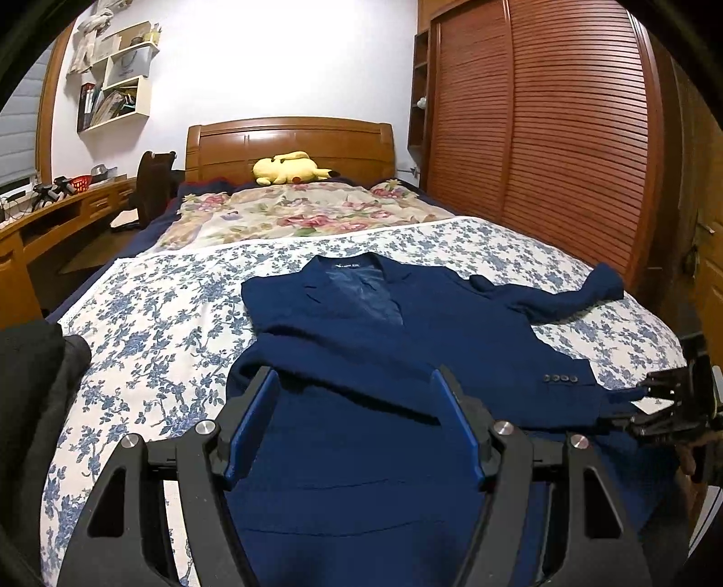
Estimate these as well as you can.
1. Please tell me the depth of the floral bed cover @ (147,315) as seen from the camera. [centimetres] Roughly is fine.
I'd estimate 38 cm.
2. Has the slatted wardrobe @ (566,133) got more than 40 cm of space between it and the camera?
yes
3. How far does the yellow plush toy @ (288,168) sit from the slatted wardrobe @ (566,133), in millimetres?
Roughly 1440 mm.
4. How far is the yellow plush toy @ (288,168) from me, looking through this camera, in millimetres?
1499 mm or so.
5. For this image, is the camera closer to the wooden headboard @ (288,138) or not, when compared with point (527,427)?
no
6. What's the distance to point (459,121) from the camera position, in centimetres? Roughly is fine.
Somewhere near 130 cm.
